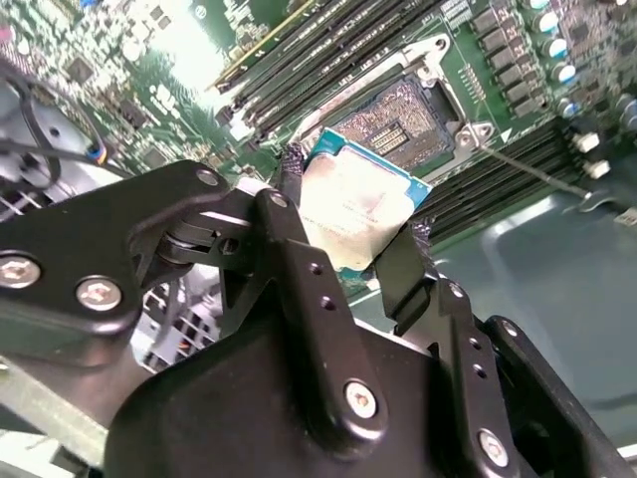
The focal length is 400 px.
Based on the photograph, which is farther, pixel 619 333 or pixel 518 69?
pixel 518 69

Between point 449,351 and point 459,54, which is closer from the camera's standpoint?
point 449,351

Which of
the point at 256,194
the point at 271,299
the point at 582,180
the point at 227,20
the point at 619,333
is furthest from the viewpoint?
the point at 582,180

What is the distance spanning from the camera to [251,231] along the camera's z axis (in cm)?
10.5

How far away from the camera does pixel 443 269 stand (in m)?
0.262

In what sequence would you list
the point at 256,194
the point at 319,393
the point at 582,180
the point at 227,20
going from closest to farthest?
the point at 319,393, the point at 256,194, the point at 227,20, the point at 582,180

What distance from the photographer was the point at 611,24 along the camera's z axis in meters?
0.191

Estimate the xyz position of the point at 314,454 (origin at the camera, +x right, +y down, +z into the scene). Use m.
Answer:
(0.000, 0.032, 0.058)

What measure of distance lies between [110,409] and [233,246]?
0.183 feet

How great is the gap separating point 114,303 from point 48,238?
0.055 feet

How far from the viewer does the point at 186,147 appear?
23.5cm

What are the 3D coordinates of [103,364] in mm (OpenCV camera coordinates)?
(-33, 20, 61)

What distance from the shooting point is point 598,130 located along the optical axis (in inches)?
8.70

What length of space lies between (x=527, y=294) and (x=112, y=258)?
0.688 ft

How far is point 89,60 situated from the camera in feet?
0.682

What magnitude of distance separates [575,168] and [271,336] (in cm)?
22.8

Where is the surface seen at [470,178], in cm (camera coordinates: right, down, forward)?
(9.3, -3.5, 23.9)

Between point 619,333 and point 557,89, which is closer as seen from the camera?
point 619,333

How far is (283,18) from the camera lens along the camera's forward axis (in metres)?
0.193

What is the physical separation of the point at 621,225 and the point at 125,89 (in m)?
0.277

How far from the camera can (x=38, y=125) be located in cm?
22.7

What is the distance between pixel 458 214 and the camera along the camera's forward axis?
254 mm

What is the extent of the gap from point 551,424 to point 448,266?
0.584 feet
